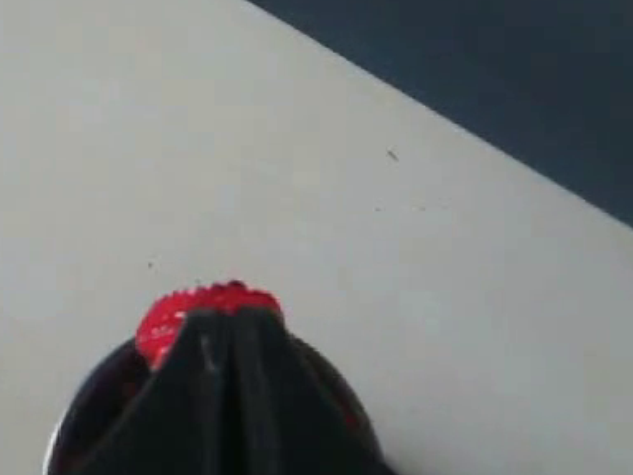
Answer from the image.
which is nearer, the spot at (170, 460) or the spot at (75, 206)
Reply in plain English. The closer one is the spot at (170, 460).
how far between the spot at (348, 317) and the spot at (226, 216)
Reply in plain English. Around 50 millimetres.
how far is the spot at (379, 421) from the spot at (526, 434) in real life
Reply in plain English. ~43 millimetres
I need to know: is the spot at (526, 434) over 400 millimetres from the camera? No.
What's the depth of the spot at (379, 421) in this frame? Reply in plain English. About 246 millimetres.
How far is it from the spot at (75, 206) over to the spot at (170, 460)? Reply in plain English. Somewhere around 191 millimetres.
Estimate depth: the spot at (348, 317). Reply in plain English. 257 millimetres.
